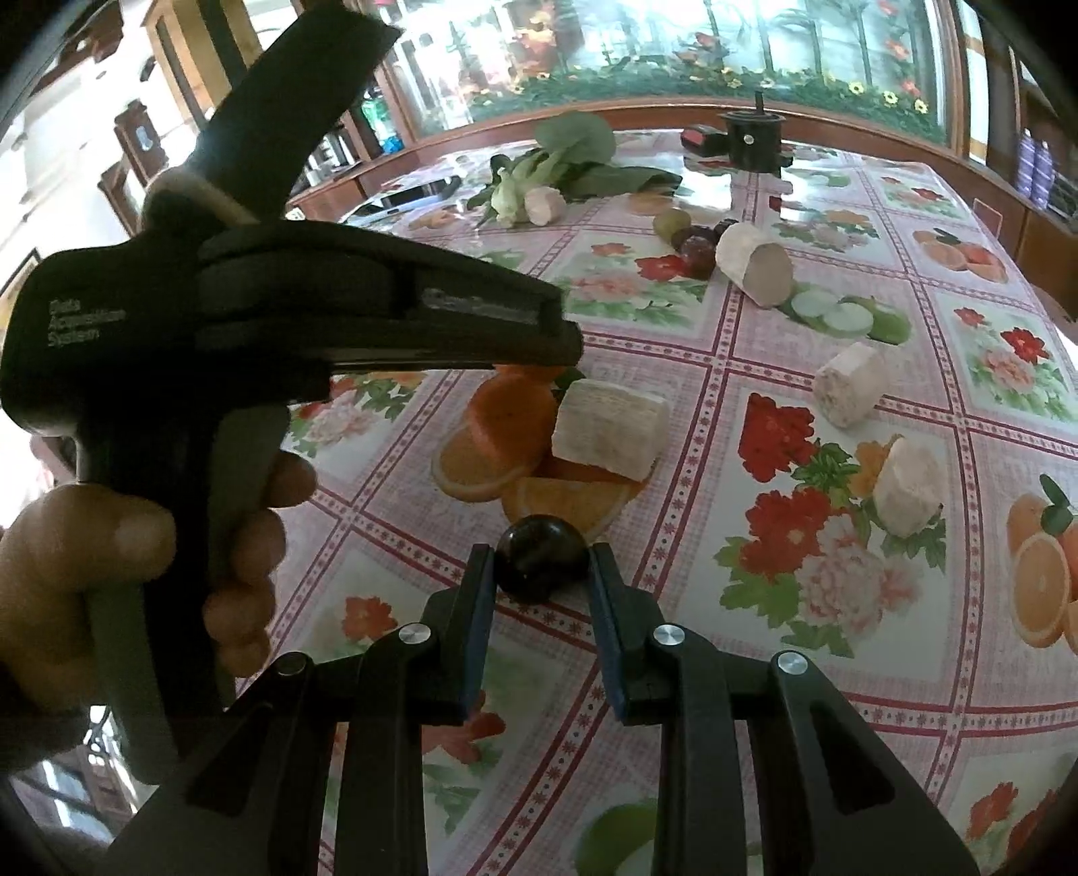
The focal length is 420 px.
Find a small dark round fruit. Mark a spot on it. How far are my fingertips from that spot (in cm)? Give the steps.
Where the fingertips would meet: at (539, 563), depth ≈ 12.9 cm
Small dark round fruit: at (540, 554), depth ≈ 11.2 cm
Forward = object depth - fingertip depth = 11.2 - 12.9 = -1.7 cm
Right of the fingertips ≈ 0.0 cm
Down from the fingertips ≈ -0.7 cm
Distance = √(forward² + right² + down²) = √((-1.7)² + 0.0² + (-0.7)²) = 1.8 cm
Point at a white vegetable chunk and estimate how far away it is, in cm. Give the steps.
Pixel: (612, 427)
Edge pixels: (600, 466), (623, 387)
Apparent size = √((623 - 600)² + (466 - 387)²) = 82 px
Physical size ≈ 2.8 cm
Depth = focal length · physical size / apparent size = 420 · 2.8 / 82 = 14.3 cm
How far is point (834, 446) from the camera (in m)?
0.127
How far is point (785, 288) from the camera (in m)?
0.171
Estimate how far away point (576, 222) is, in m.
0.281
